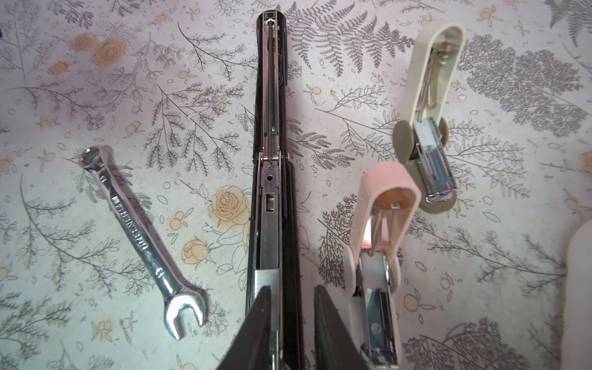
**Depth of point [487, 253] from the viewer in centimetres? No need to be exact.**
14 cm.

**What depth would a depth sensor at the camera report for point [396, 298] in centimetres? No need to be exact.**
13 cm.

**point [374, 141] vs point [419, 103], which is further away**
Point [374, 141].

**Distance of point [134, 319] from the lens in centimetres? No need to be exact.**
14 cm.

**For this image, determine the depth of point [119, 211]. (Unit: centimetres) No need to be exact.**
16 cm.

